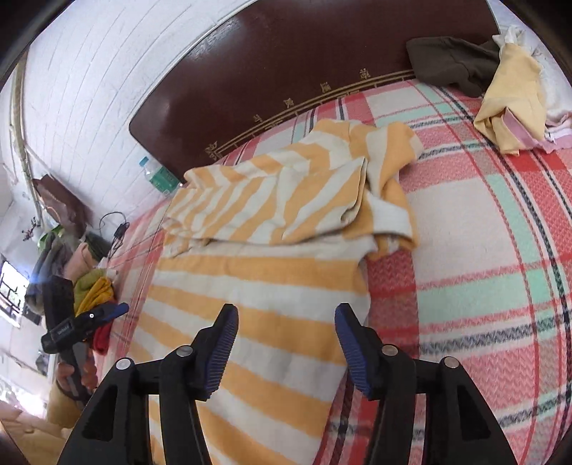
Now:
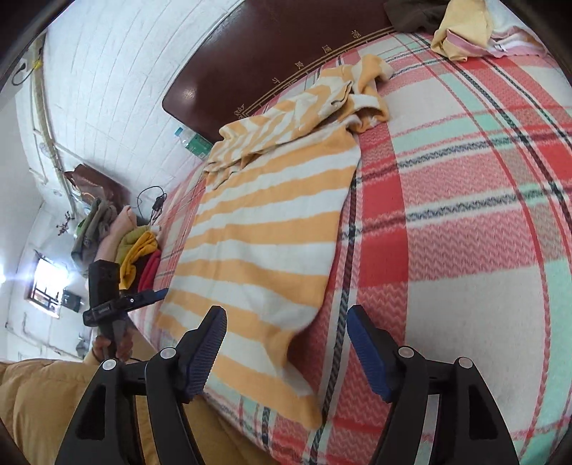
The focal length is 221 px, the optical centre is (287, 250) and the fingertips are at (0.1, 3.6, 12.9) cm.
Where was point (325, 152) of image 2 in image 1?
[319, 283]
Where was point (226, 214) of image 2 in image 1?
[181, 313]
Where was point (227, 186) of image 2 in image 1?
[185, 266]
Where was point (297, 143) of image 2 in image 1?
[278, 250]
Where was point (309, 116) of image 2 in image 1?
[298, 211]
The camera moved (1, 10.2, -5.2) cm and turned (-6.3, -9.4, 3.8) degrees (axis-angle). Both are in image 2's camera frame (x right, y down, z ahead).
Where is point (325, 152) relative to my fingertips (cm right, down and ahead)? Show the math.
Match in image 1: (319, 283)
Lens distortion: too large to triangulate
Estimated depth: about 20.4 cm
Right of the camera: about 3.8 cm
Down from the camera: about -9.8 cm
Offset = (right, down, depth) - fingertips = (3.8, -9.8, 20.4) - (0.1, 3.6, 12.9) = (3.7, -13.4, 7.5) cm
Between the fingers? no
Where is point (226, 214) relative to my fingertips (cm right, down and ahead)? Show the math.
Match in image 1: (181, 313)
Lens distortion: too large to triangulate
Estimated depth: about 29.9 cm
Right of the camera: about -8.7 cm
Down from the camera: about -5.0 cm
Offset = (right, down, depth) - fingertips = (-8.7, -5.0, 29.9) - (0.1, 3.6, 12.9) = (-8.8, -8.6, 17.0) cm
Between the fingers? no
